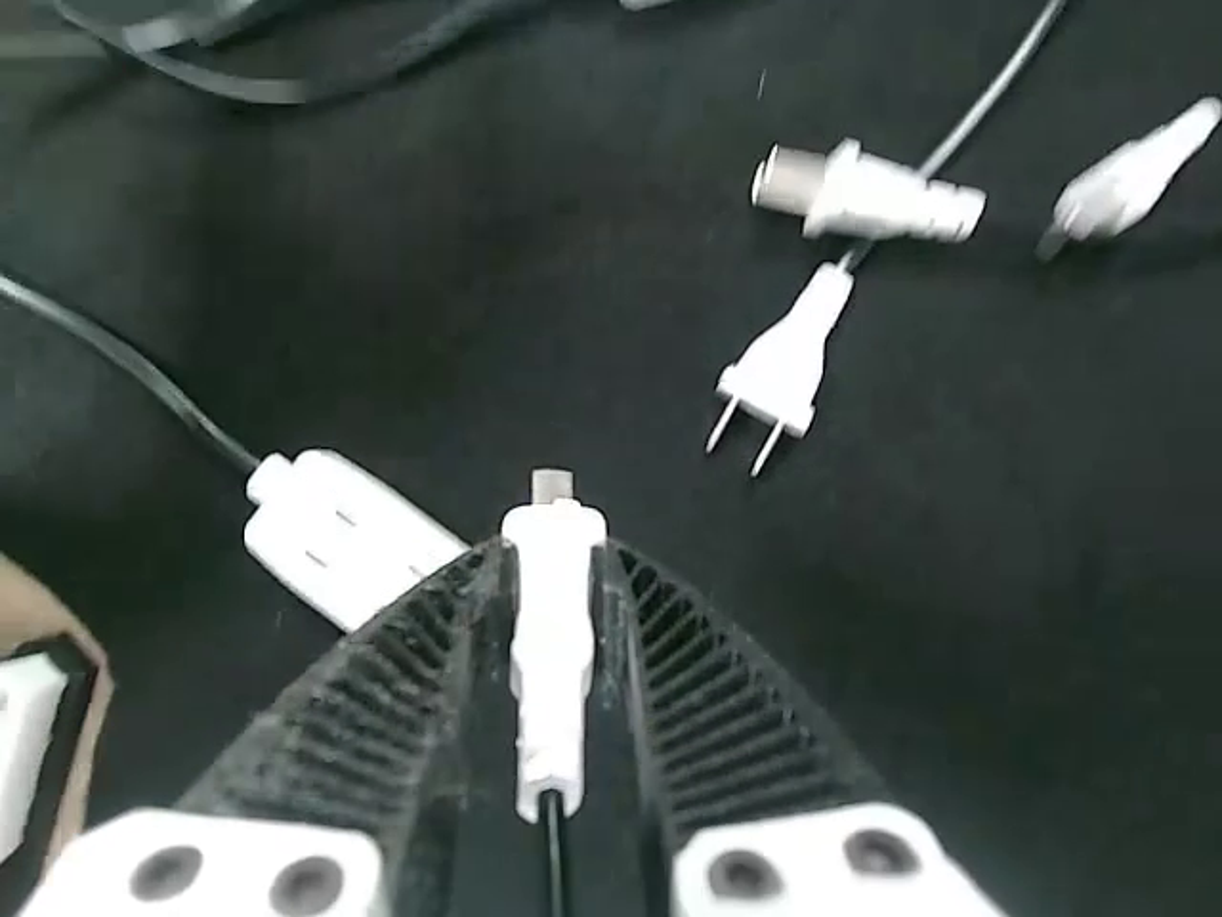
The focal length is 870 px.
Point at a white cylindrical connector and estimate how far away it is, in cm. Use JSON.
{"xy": [869, 191], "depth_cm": 20.5}
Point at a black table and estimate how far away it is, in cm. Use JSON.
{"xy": [993, 633], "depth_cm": 22.1}
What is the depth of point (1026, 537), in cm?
22.1
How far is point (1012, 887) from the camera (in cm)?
22.3
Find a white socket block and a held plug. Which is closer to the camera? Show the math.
White socket block: pixel (340, 537), depth ≈ 20.7 cm
Held plug: pixel (550, 669), depth ≈ 11.9 cm
Depths: 11.9 < 20.7
Answer: held plug
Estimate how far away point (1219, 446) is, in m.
0.220
